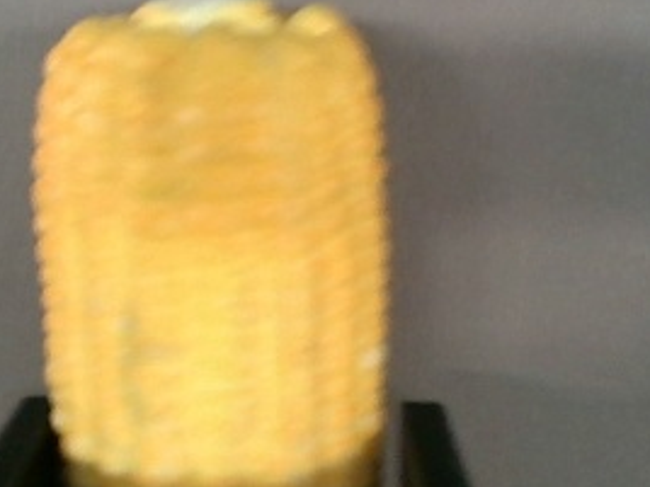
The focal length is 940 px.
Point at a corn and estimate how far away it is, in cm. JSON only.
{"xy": [207, 199], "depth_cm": 12.0}
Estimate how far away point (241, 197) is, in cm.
12.0
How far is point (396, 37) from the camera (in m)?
0.160
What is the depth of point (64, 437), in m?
0.139
